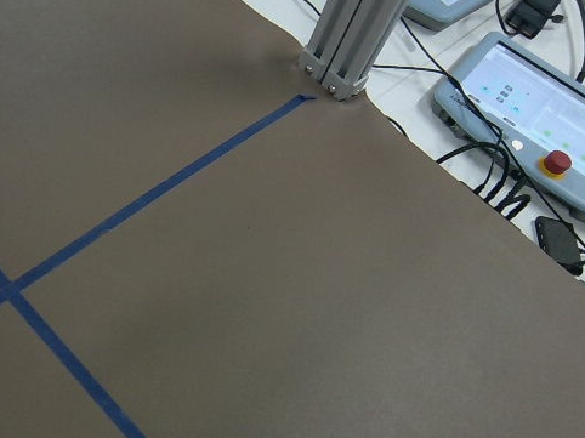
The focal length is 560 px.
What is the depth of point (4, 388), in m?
0.375
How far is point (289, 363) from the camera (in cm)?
42.5
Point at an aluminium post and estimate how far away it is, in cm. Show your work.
Position in the image: (355, 29)
Edges: (325, 7), (386, 40)
Size in the image = √((386 - 325)² + (40 - 7)²) = 69 px
Physical size ≈ 6.6 cm
Depth = focal length · physical size / size in the image = 560 · 6.6 / 69 = 53.6 cm
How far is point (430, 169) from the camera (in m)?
0.556
